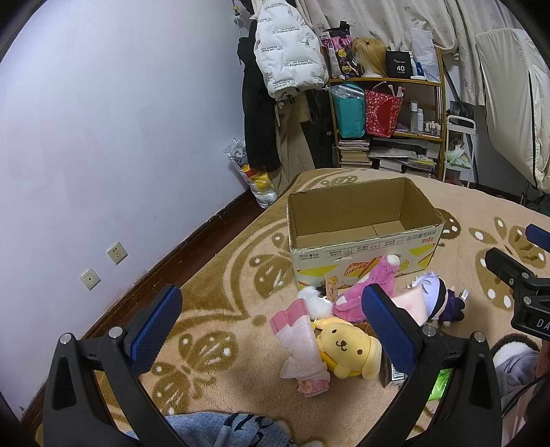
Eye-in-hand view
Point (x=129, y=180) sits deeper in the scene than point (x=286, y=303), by 51.8 cm.
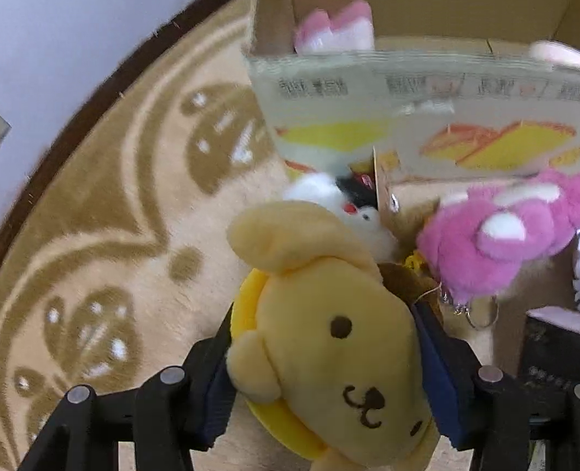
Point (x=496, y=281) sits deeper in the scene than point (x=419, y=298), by 2.1 cm.
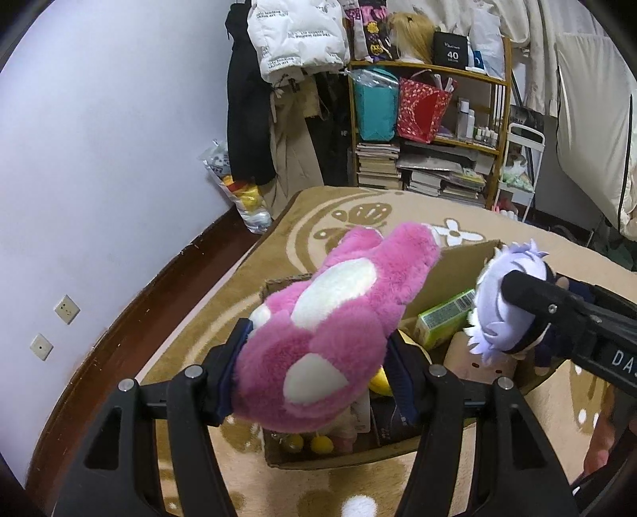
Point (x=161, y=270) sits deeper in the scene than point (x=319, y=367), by 88.0 cm.
